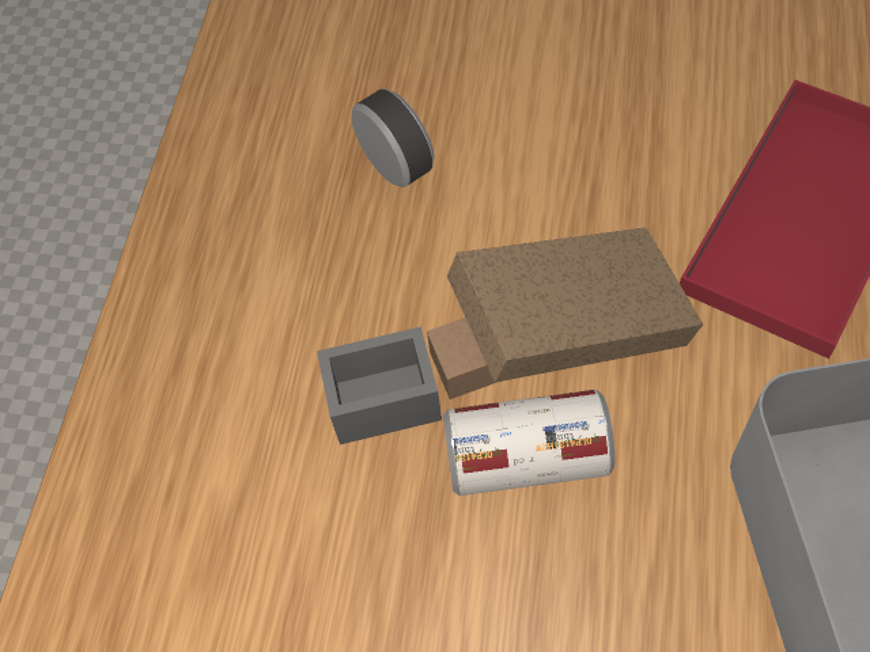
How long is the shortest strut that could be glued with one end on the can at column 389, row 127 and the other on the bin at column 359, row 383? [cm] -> 16.0
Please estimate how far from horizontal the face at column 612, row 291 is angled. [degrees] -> 20
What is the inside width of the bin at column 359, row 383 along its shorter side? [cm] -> 4.2
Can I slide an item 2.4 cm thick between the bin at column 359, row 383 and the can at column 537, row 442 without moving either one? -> nope
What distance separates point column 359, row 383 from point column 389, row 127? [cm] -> 22.2
